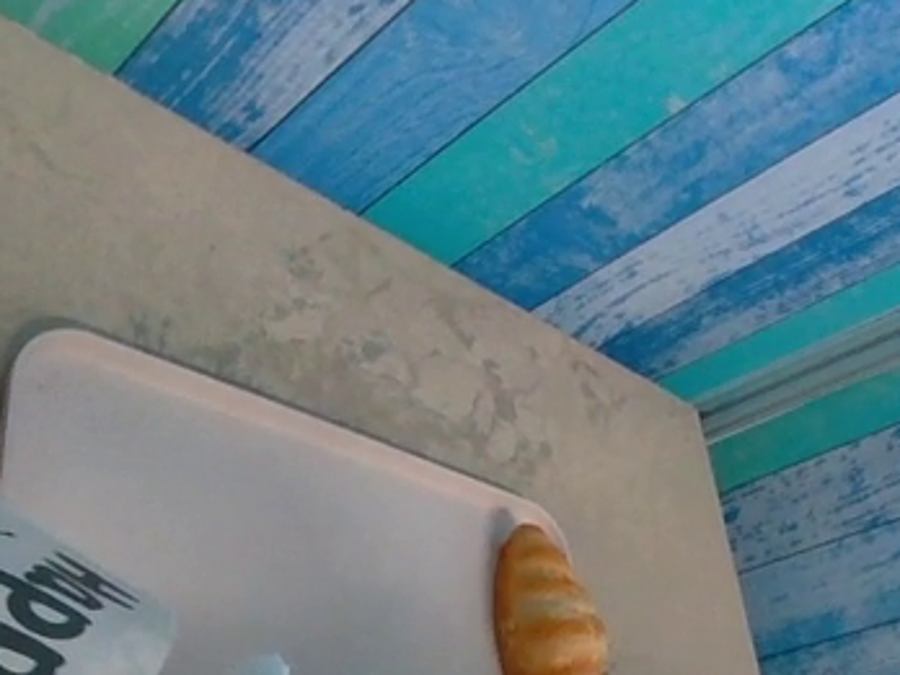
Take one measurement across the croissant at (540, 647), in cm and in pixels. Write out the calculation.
Actual size ≈ 6.1 cm
Edges: (497, 647), (606, 647)
Size in the image = 606 − 497 = 109 px
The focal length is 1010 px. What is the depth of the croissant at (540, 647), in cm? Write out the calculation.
Distance = focal length × actual size ÷ size in the image = 1010 × 6.1 ÷ 109 = 56.5 cm
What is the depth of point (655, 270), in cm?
78.3
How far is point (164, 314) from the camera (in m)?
0.49
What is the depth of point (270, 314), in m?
0.55
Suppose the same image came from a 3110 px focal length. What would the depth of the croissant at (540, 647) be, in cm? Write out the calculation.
Distance = focal length × actual size ÷ size in the image = 3110 × 6.1 ÷ 109 = 174.0 cm
